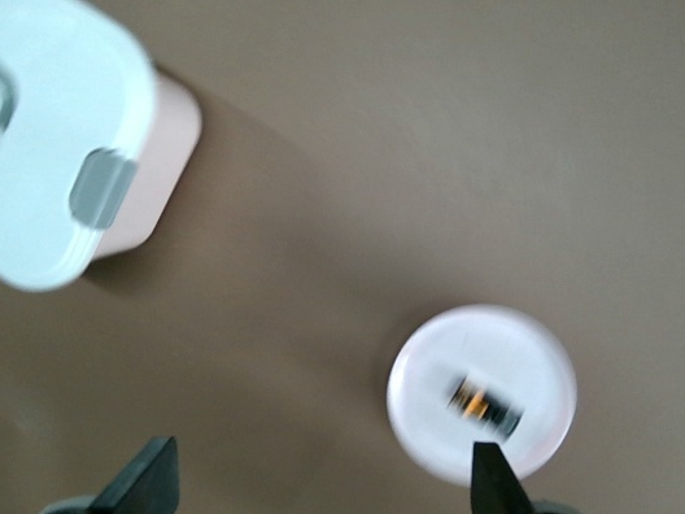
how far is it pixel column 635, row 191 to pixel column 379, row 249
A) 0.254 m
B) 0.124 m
A)
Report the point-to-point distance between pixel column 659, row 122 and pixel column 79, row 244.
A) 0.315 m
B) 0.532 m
B)
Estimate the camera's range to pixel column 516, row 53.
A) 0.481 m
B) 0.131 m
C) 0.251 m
A)
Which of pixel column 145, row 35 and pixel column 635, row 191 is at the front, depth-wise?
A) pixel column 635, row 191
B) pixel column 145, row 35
A)
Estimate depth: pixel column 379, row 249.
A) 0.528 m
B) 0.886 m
A)
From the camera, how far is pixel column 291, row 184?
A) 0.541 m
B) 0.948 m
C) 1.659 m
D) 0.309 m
A)
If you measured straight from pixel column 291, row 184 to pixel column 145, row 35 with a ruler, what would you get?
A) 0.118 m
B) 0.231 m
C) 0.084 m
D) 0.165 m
B)
